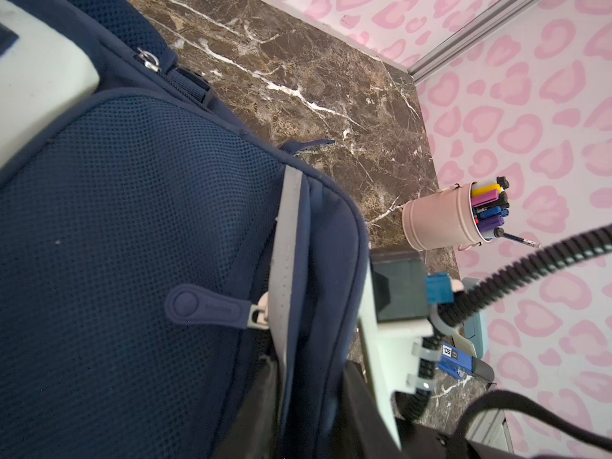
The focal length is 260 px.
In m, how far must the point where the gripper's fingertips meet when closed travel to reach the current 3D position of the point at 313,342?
0.012

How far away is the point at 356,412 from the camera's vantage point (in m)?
0.069

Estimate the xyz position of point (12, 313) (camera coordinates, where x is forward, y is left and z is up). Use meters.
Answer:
(0.105, 0.121, -0.032)

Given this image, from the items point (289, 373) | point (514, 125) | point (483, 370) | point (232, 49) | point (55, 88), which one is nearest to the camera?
point (289, 373)

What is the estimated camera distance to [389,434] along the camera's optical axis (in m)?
0.062

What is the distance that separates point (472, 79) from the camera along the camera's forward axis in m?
0.577

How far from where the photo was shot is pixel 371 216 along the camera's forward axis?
0.420m

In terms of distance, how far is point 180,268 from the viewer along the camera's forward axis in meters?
0.131

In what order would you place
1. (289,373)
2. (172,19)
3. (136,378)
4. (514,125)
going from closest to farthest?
1. (289,373)
2. (136,378)
3. (172,19)
4. (514,125)

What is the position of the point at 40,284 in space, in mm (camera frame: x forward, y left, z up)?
(109, 113, -22)

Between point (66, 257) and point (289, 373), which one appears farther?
point (66, 257)

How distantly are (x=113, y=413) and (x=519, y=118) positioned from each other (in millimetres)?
725

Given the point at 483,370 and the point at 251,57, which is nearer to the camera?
the point at 251,57

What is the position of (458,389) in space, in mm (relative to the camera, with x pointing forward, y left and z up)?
(493, -294, -288)

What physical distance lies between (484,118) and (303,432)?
0.690 metres

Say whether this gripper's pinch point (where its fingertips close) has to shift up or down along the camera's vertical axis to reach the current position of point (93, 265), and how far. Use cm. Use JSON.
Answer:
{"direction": "up", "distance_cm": 3.6}

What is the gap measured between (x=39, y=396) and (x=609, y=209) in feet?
2.408

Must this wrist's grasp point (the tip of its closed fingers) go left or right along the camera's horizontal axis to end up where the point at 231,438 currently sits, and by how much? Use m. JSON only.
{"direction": "left", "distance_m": 0.017}

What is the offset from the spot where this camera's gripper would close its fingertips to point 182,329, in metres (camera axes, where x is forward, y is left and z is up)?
(0.028, 0.058, 0.006)

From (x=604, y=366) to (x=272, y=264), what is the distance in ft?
2.349

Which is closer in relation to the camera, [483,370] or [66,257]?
[66,257]

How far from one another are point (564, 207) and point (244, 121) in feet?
1.984

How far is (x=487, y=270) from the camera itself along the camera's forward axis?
0.595 metres

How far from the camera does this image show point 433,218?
0.428 m

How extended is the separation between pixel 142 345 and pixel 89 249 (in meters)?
0.047

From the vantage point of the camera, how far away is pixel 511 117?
53.4 cm

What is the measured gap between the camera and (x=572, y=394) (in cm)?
51.4
